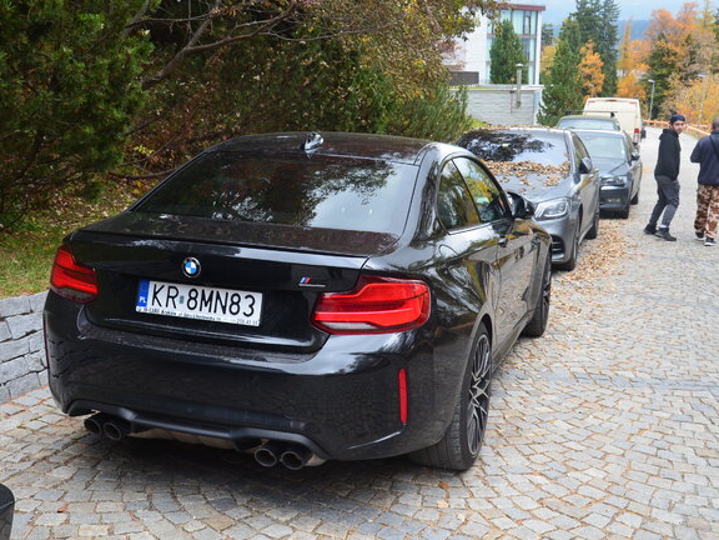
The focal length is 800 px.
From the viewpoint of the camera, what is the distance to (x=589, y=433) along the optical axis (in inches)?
187

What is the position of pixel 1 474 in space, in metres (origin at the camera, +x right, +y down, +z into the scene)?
(-1.74, 0.99, 3.90)

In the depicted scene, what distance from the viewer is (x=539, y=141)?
36.9 ft

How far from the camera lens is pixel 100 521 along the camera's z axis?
3.44 m

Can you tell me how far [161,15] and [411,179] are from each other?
6.82 meters

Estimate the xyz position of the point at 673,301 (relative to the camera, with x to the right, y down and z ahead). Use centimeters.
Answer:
(334, 34, 859)

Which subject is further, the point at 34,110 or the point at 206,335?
the point at 34,110

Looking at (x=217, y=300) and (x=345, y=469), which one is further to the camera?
(x=345, y=469)

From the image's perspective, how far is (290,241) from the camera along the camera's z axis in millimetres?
3368

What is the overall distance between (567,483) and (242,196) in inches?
85.2

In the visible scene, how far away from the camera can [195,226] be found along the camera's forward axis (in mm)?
3566

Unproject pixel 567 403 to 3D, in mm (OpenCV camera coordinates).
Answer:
(1365, 873, 5296)

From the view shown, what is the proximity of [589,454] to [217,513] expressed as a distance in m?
2.10

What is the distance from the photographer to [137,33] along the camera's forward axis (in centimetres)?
724

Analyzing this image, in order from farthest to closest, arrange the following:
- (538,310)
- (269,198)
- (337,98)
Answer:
(337,98)
(538,310)
(269,198)

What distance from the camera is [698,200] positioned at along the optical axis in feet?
43.1

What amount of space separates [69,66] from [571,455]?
14.0ft

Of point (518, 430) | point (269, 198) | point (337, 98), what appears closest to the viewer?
point (269, 198)

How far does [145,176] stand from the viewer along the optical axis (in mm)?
9411

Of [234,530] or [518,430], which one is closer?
[234,530]

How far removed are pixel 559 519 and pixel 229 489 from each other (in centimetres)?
153

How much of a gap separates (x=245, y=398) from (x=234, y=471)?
89cm

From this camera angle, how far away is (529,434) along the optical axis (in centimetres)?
471
